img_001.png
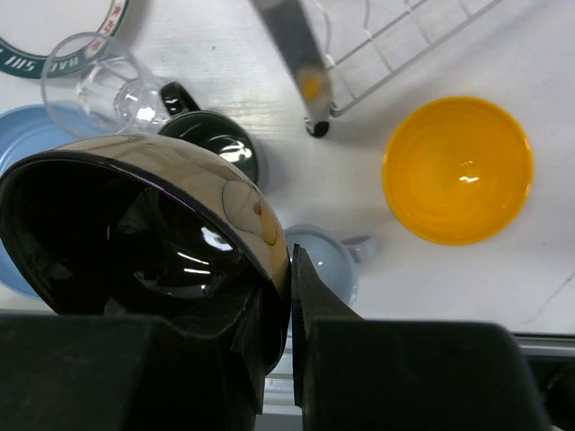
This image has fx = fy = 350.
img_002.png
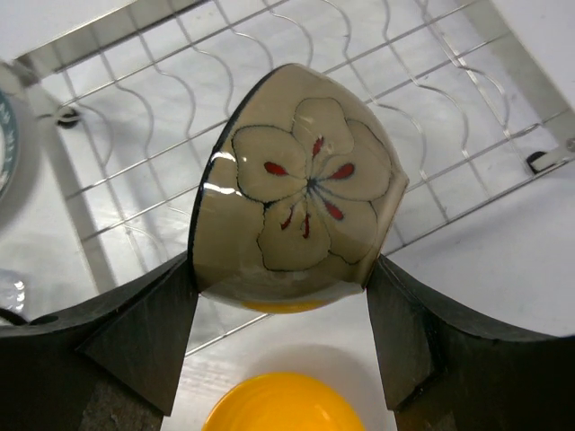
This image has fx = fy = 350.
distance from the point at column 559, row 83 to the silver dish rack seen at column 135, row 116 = 41.3 cm
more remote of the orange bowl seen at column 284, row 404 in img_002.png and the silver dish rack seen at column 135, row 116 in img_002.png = The silver dish rack
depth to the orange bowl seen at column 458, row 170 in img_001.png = 33.2 cm
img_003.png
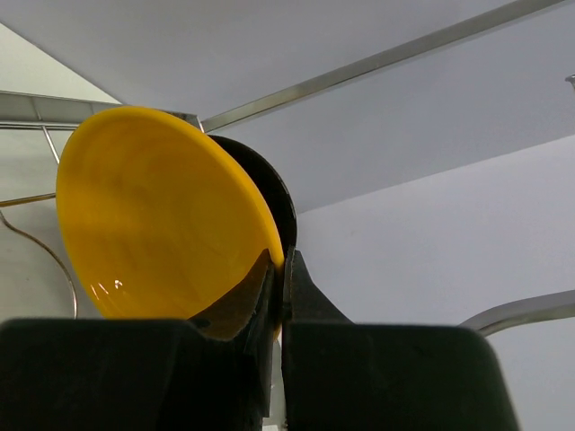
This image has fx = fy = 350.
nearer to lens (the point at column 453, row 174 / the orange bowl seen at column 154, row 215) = The orange bowl seen at column 154, row 215
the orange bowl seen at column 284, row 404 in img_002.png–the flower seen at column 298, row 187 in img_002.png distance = 23.1 cm
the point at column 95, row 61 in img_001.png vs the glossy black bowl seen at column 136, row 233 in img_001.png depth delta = 17.3 cm
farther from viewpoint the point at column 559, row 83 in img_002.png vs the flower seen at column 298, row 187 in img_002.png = The point at column 559, row 83 in img_002.png
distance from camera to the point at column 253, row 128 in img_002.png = 11.1 cm
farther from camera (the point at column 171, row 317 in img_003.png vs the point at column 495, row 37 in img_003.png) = The point at column 495, row 37 in img_003.png
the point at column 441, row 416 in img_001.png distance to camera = 2.9 cm
